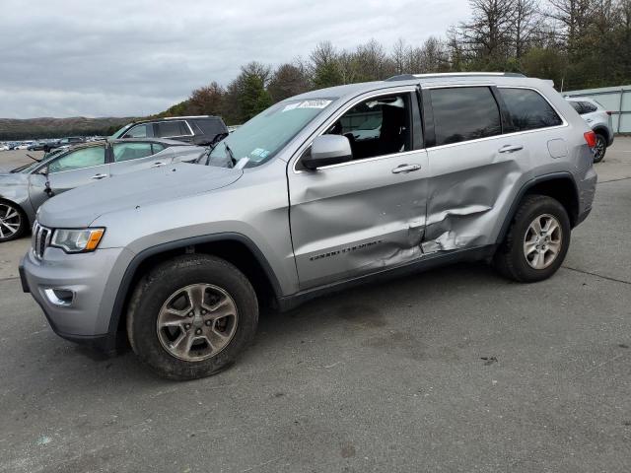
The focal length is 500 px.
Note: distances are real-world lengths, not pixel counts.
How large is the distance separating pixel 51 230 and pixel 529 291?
377cm

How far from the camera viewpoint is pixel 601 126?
1248 cm

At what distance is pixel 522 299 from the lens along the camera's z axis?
13.8 feet

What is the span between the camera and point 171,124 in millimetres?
13500

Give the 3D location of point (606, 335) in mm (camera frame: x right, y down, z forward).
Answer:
(2031, 691, 3469)

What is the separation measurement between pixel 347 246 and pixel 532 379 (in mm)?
1429

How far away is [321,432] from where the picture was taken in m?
2.62

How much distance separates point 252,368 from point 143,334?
78cm

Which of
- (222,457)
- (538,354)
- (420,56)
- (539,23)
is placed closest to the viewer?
(222,457)

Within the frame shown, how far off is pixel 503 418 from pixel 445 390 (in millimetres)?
372

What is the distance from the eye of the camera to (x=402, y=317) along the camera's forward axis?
13.1 ft

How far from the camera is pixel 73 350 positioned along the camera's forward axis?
150 inches

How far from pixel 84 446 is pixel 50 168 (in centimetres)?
692

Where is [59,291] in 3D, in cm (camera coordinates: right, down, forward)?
(-150, 32, 291)

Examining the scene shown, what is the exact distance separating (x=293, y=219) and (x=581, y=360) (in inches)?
80.7

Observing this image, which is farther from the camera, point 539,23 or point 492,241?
point 539,23

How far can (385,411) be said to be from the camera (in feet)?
9.06

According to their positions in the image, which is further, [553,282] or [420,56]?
[420,56]

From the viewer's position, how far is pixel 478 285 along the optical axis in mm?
4578

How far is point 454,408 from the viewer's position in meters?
2.75

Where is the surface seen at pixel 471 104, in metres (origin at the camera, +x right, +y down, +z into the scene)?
(1.28, -1.08, 4.09)

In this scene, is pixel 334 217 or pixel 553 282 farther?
pixel 553 282

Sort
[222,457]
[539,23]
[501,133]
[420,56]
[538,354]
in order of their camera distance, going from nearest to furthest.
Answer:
1. [222,457]
2. [538,354]
3. [501,133]
4. [539,23]
5. [420,56]
